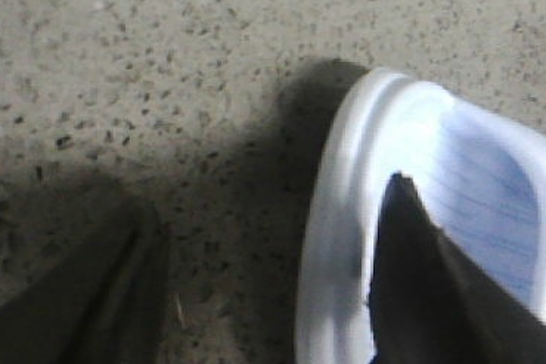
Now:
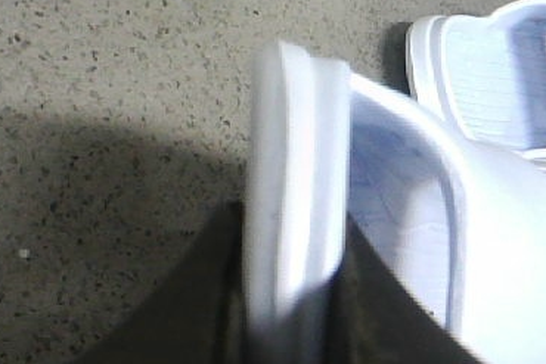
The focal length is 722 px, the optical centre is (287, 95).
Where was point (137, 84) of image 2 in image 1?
out of view
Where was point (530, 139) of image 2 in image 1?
out of view
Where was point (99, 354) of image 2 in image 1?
on the gripper
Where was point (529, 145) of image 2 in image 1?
out of view
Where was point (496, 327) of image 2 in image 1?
out of view
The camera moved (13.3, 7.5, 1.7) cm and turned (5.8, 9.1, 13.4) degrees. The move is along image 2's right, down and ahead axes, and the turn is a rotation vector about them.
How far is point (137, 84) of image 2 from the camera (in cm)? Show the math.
Match in image 1: out of view, so can't triangulate
Depth by eye ≈ 24.2 cm
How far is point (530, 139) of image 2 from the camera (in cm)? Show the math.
Match in image 1: out of view, so can't triangulate
Depth by eye ≈ 43.0 cm
